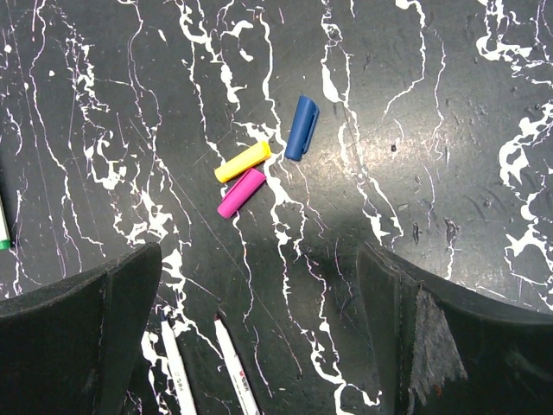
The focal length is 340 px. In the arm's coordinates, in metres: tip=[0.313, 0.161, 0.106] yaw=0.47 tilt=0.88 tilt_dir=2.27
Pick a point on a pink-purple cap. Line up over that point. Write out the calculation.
Pink-purple cap: pixel (252, 179)
Going straight down, the gripper lands at: (296, 231)
Error right in the image ≈ -0.028 m
Error up in the image ≈ 0.036 m
Image right, in the arm's axes = (cos(yaw), sin(yaw)) = (cos(0.47), sin(0.47)) = (0.892, 0.453)
Image up, in the arm's axes = (-sin(yaw), cos(yaw)) = (-0.453, 0.892)
Move = error right × image right + error up × image up = -0.028 × (0.892, 0.453) + 0.036 × (-0.453, 0.892) = (-0.041, 0.019) m
Target = tip + move = (0.313, 0.161) + (-0.041, 0.019) = (0.272, 0.180) m
Distance to move = √((-0.041)² + 0.019²) = 0.045 m
Lined up to begin with (within 0.02 m)? 0.045 ≥ 0.02, so no
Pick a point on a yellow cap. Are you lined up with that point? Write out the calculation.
Yellow cap: pixel (257, 153)
Going straight down, the gripper lands at: (296, 231)
Error right in the image ≈ -0.025 m
Error up in the image ≈ 0.053 m
Image right, in the arm's axes = (cos(yaw), sin(yaw)) = (cos(0.47), sin(0.47)) = (0.892, 0.453)
Image up, in the arm's axes = (-sin(yaw), cos(yaw)) = (-0.453, 0.892)
Move = error right × image right + error up × image up = -0.025 × (0.892, 0.453) + 0.053 × (-0.453, 0.892) = (-0.046, 0.036) m
Target = tip + move = (0.313, 0.161) + (-0.046, 0.036) = (0.267, 0.197) m
Distance to move = √((-0.046)² + 0.036²) = 0.058 m
Lined up (within 0.02 m)? 0.058 ≥ 0.02, so no
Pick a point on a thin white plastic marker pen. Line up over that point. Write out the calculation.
Thin white plastic marker pen: pixel (233, 363)
Going straight down, the gripper lands at: (296, 231)
Error right in the image ≈ -0.044 m
Error up in the image ≈ -0.098 m
Image right, in the arm's axes = (cos(yaw), sin(yaw)) = (cos(0.47), sin(0.47)) = (0.892, 0.453)
Image up, in the arm's axes = (-sin(yaw), cos(yaw)) = (-0.453, 0.892)
Move = error right × image right + error up × image up = -0.044 × (0.892, 0.453) + (-0.098) × (-0.453, 0.892) = (0.005, -0.107) m
Target = tip + move = (0.313, 0.161) + (0.005, -0.107) = (0.318, 0.054) m
Distance to move = √(0.005² + (-0.107)²) = 0.107 m
Lined up to begin with (within 0.02 m)? 0.107 ≥ 0.02, so no
